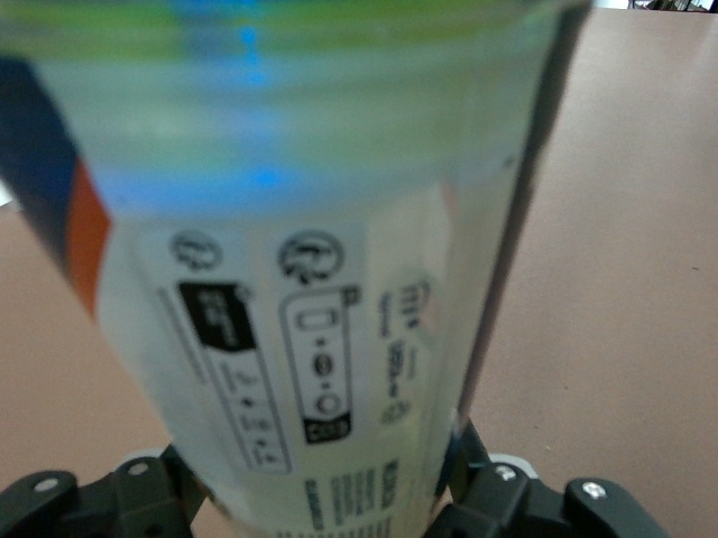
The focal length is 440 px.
Operator: Can you tell if the spot at (292, 230) is closer to the camera than the spot at (202, 482)?
Robot: Yes
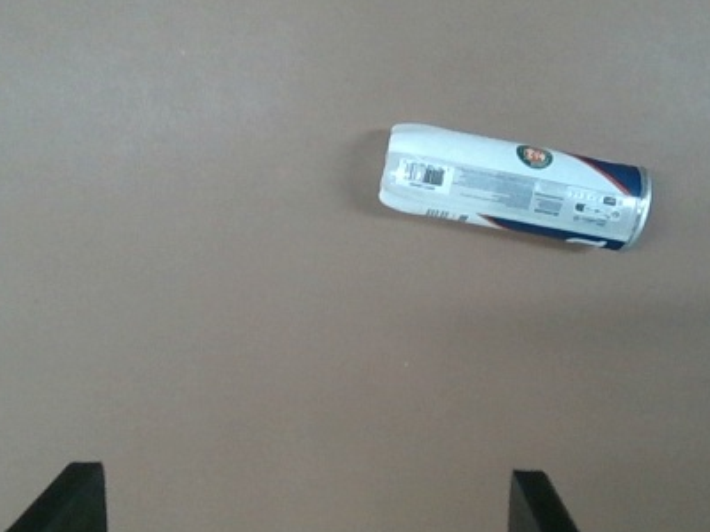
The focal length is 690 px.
Operator: Can you tell if the spot at (625, 509) is closer to the camera than the spot at (588, 227)?
Robot: No
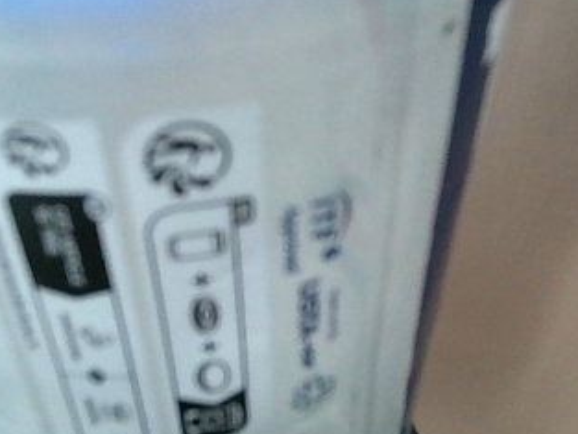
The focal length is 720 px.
Operator: Can you tell if the spot at (564, 122) is closer to the camera than the spot at (392, 196)?
Robot: No
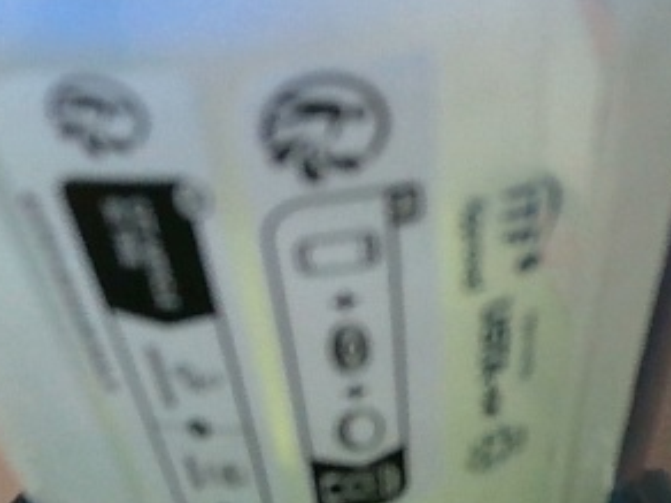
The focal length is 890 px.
Operator: Can you tell if the spot at (272, 269) is closer to the camera than the spot at (626, 322)?
Robot: Yes
